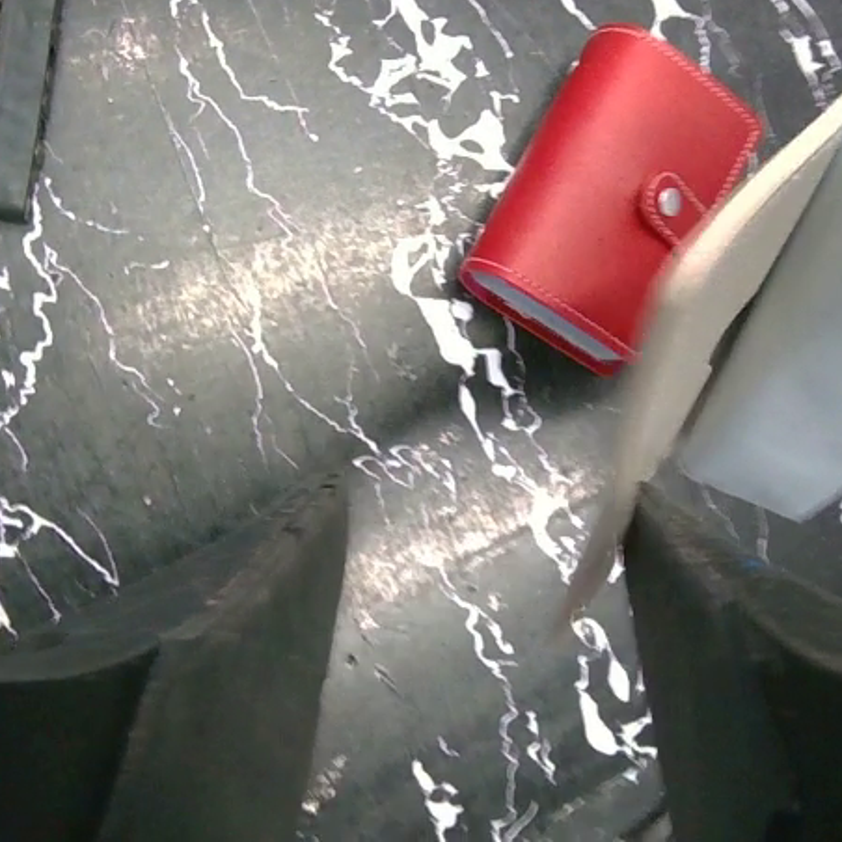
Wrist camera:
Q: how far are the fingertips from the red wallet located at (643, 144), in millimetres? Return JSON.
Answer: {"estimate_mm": 171}
